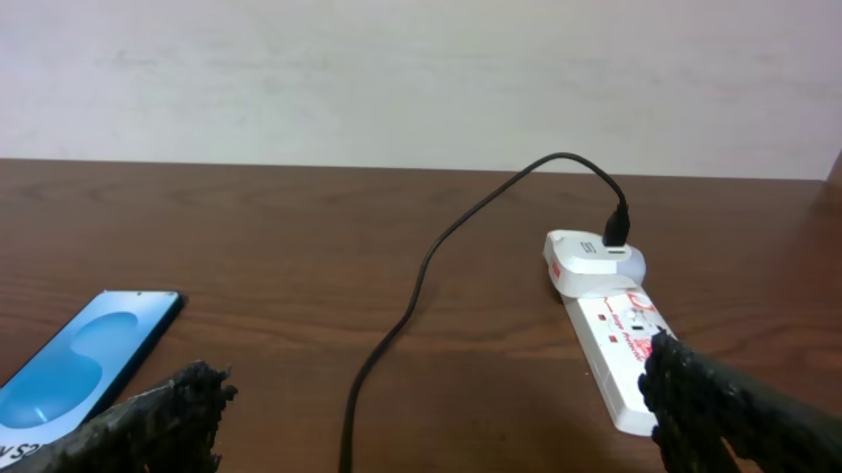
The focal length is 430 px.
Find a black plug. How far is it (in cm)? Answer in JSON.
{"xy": [619, 224], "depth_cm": 33.6}
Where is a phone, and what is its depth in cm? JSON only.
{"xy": [66, 386], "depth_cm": 27.8}
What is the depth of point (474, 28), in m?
0.514
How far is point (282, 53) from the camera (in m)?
0.539
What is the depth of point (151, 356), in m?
0.313
